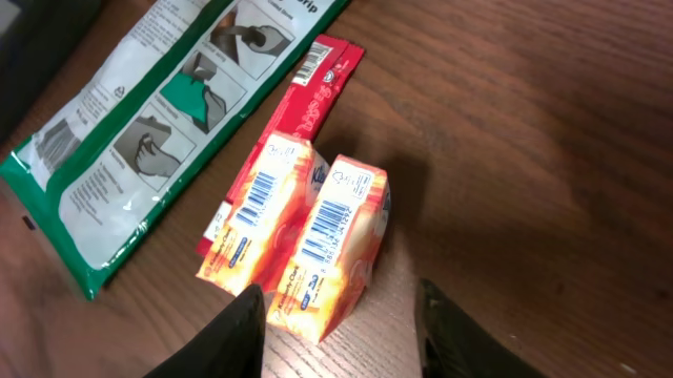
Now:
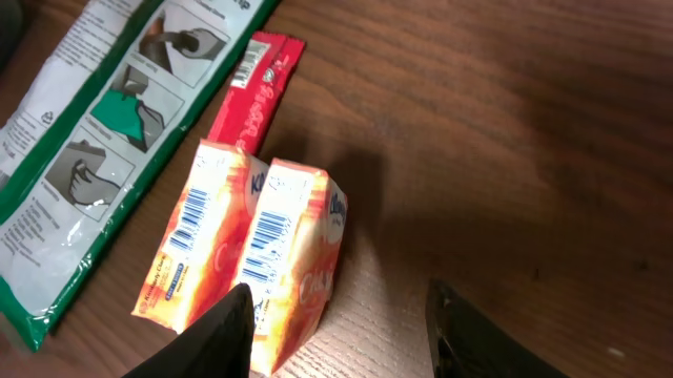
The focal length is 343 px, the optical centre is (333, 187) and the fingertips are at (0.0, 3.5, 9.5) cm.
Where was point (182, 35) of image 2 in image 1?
[251, 30]
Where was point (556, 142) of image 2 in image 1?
[594, 170]
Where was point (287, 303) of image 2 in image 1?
[338, 283]
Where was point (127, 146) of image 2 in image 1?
[191, 126]
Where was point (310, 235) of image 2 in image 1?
[365, 226]
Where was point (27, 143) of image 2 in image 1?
[99, 113]
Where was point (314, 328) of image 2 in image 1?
[350, 311]
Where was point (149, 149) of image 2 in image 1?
[210, 131]
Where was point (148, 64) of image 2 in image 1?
[218, 53]
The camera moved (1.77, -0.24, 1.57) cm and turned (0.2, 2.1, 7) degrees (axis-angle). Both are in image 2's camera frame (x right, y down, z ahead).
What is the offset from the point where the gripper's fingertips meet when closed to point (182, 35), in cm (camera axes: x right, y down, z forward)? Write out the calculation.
Same point in image 1: (251, 30)
Lens distortion: small
Without the rotation = (251, 30) rotated by (-0.2, -2.1, -7) degrees = (219, 42)
Disparity in x = 219 - 182 = 37 px
Pixels from centre = 219 - 333 = -114 px
Depth = (focal length × move right - pixels from centre × move ahead) / disparity = (343 × 1.77 - (-114) × 1.57) / 37 = (607.11 - (-178.98)) / 37 = 786.09 / 37 = 21.2 cm
Right of the camera = (x - centre x) × depth / focal length = (182 - 333) × 21.2 / 343 = -9.3 cm
Down from the camera = (y - centre y) × depth / focal length = (35 - 187) × 21.2 / 343 = -9.4 cm
From the fingertips = (right, down, depth) - fingertips = (-9.3, -9.4, 21.2) - (0.0, 3.5, 9.5) = (-9.3, -12.9, 11.7) cm
Between the fingers? no
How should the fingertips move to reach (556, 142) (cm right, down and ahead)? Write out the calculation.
Same point in image 1: (594, 170)
Lens distortion: small
Without the rotation = (594, 170) rotated by (-0.2, -2.1, -7) degrees = (571, 142)
Disparity in x = 571 - 556 = 15 px
Pixels from centre = 571 - 333 = 238 px
Depth = (focal length × move right - pixels from centre × move ahead) / disparity = (343 × 1.77 - 238 × 1.57) / 15 = (607.11 - 373.66) / 15 = 233.45 / 15 = 15.6 cm
Right of the camera = (x - centre x) × depth / focal length = (556 - 333) × 15.6 / 343 = 10.1 cm
Down from the camera = (y - centre y) × depth / focal length = (142 - 187) × 15.6 / 343 = -2.0 cm
From the fingertips = (right, down, depth) - fingertips = (10.1, -2.0, 15.6) - (0.0, 3.5, 9.5) = (10.1, -5.5, 6.1) cm
Between the fingers? no
